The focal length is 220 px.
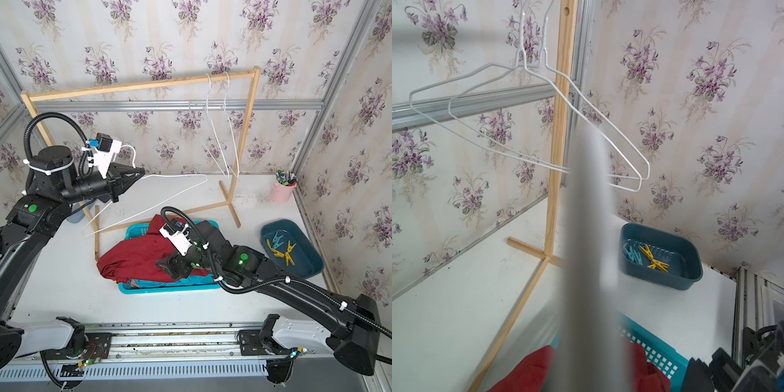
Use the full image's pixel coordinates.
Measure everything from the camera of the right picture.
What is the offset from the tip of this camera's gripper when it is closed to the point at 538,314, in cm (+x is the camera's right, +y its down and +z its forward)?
(-12.0, 21.8, 43.8)

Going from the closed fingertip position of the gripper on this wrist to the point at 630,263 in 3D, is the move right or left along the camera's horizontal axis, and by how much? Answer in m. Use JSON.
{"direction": "right", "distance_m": 0.121}

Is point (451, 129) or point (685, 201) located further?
point (685, 201)

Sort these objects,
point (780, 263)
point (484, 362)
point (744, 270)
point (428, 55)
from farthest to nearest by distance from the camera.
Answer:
1. point (744, 270)
2. point (780, 263)
3. point (484, 362)
4. point (428, 55)

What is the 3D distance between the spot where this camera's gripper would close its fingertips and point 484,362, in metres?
0.49

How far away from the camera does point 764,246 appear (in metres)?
0.70

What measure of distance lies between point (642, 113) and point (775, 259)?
59.9 centimetres

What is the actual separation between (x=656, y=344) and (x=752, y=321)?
2.435 ft

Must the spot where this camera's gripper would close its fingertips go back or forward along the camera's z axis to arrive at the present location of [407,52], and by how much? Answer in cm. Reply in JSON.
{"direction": "forward", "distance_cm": 28.9}

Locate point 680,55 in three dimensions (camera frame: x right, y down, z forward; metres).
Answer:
(0.261, -0.370, 0.616)

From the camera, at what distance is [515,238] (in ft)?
2.29

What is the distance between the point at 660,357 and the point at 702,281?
2.423 feet

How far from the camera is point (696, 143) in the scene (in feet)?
2.24

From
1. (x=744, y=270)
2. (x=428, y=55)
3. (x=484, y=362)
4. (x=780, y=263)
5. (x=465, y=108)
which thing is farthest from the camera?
(x=744, y=270)

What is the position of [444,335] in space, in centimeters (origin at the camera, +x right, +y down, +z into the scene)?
(-30.7, 28.0, 46.9)

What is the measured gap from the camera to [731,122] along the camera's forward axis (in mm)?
617

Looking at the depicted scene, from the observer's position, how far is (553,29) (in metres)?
0.63

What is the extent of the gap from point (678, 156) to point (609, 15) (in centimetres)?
46.3

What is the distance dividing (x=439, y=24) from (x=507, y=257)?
530 millimetres

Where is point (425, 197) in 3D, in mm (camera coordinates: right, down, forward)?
(-379, 2, 508)

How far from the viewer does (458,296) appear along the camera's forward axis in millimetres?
534

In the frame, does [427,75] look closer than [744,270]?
Yes

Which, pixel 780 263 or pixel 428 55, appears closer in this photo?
pixel 428 55

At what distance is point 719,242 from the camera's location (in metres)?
0.77

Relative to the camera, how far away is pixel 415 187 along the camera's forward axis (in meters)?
0.48

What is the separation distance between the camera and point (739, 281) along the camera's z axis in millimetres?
715

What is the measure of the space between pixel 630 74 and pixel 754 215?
1.858 feet
